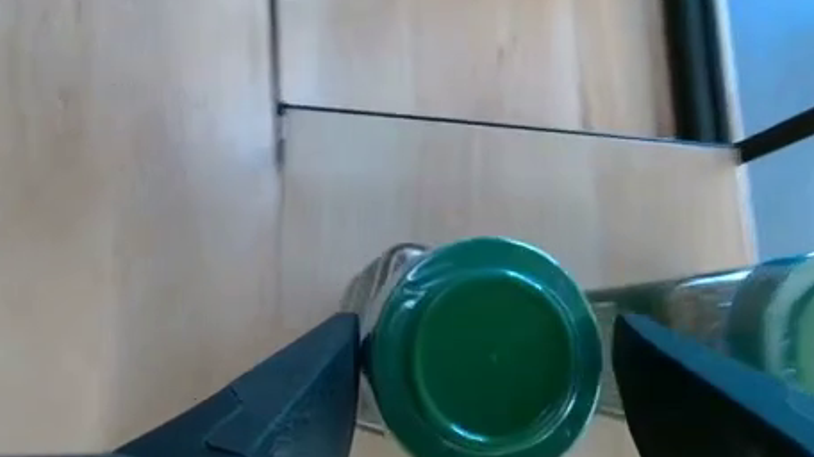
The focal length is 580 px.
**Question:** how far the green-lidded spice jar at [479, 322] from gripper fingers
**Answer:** 1.0 cm.

